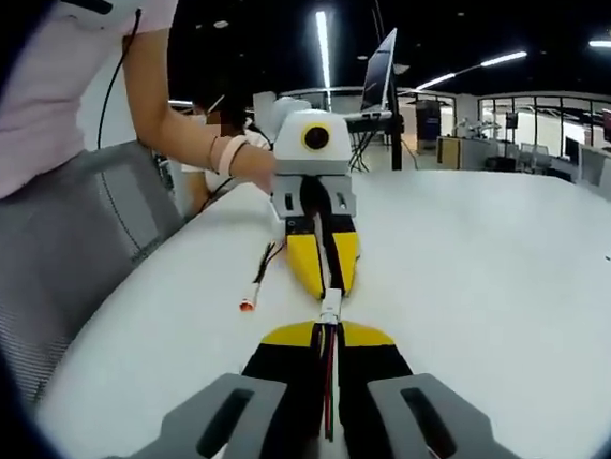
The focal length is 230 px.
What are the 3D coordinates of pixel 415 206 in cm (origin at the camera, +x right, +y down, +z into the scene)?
(16.5, -3.4, 31.2)

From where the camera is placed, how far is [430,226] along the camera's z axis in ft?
0.799

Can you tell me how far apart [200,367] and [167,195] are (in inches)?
11.87

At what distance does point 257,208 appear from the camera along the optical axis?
373 mm

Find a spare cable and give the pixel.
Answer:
(261, 276)

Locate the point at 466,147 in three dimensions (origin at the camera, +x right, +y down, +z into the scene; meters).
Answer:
(3.159, -1.625, 3.440)

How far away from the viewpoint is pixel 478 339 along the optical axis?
9.6 cm

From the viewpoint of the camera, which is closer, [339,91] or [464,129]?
[464,129]

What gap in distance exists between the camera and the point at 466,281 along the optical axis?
14.7 centimetres

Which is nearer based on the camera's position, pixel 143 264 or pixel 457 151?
pixel 143 264

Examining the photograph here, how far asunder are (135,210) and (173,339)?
21.2 centimetres

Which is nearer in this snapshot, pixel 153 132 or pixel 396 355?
pixel 396 355

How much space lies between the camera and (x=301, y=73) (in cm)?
424.8

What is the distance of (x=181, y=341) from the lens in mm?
126

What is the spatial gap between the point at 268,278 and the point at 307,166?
111 millimetres

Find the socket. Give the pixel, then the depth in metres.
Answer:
(330,306), 0.130 metres

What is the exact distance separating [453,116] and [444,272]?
626.3cm

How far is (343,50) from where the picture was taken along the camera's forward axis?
3.348 m

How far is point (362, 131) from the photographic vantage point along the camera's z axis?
0.526 meters
